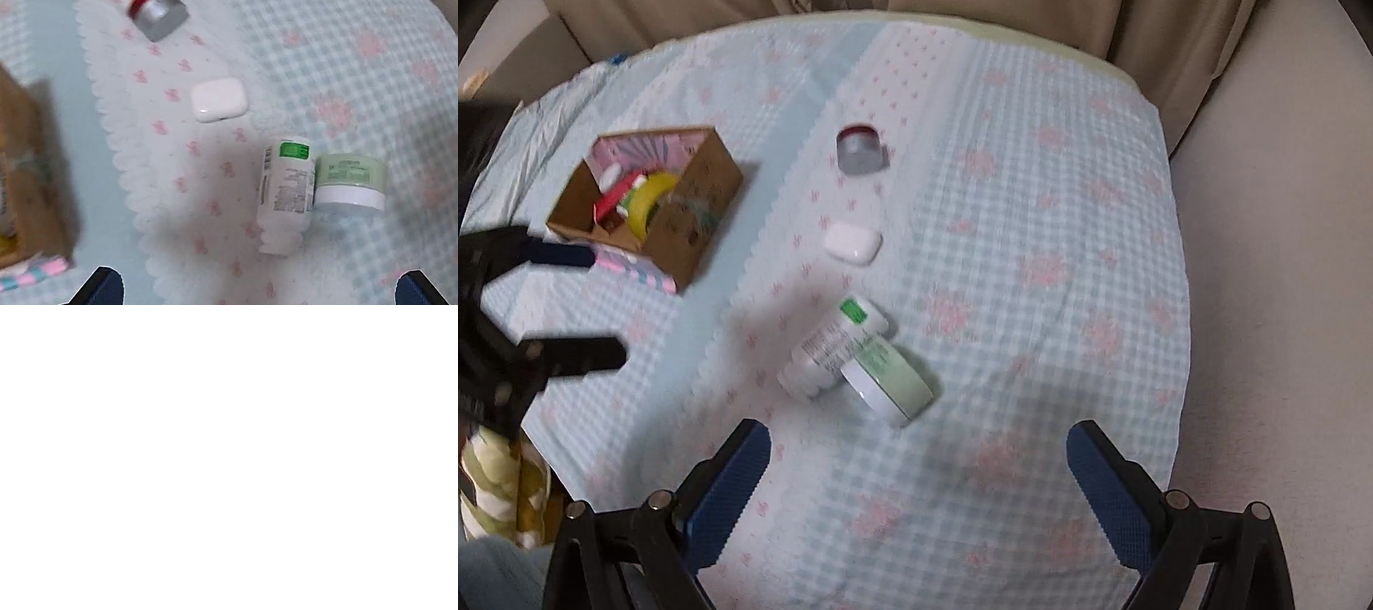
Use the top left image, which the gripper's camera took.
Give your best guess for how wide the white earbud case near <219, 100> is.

I'd estimate 0.055 metres.

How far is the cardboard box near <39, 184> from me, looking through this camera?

Looks like 0.236 metres.

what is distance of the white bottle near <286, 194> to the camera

It's about 0.275 metres away.

